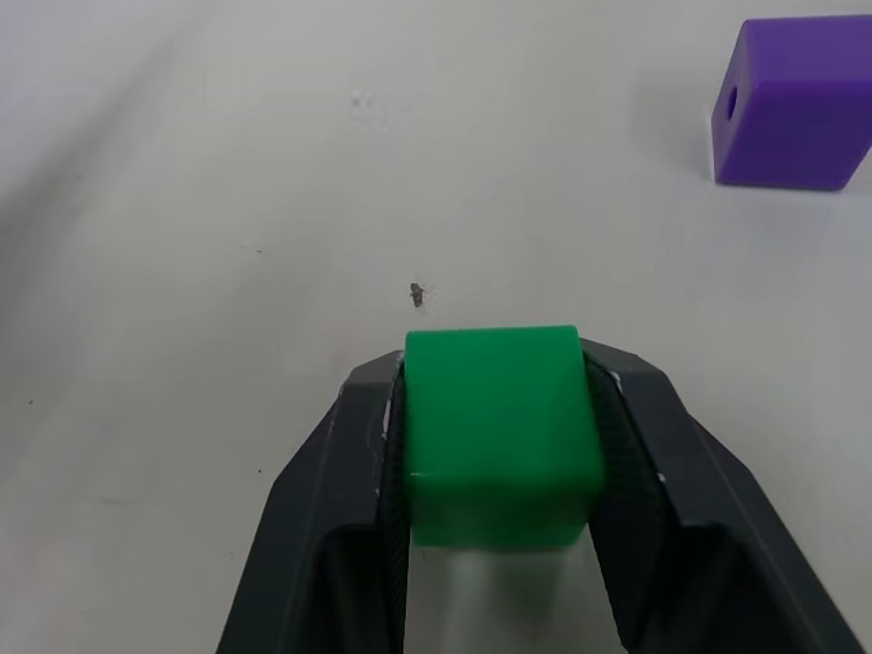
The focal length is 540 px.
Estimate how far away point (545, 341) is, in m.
0.08
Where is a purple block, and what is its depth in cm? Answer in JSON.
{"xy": [792, 121], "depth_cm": 11.7}
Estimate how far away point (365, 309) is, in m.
0.13
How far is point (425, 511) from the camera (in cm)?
7.9
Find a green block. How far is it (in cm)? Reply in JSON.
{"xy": [504, 459], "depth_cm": 7.3}
